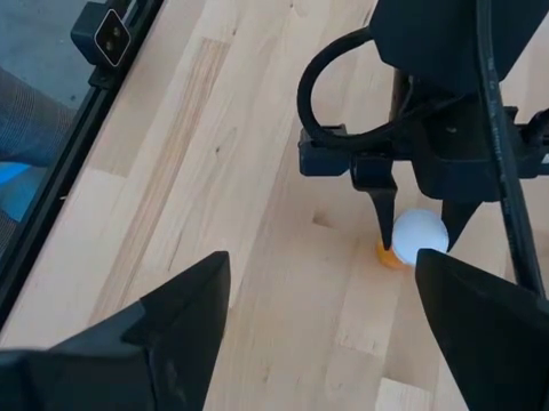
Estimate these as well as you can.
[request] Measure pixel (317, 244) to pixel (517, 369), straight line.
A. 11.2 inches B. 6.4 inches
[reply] A.
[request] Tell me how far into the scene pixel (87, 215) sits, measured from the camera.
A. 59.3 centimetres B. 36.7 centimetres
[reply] B.
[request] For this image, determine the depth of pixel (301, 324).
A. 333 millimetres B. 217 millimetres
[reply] A.
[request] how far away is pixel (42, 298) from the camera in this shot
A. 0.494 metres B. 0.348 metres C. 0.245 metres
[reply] B.
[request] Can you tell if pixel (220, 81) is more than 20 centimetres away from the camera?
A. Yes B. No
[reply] A.
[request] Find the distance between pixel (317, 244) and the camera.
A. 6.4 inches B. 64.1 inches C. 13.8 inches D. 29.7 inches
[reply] C.
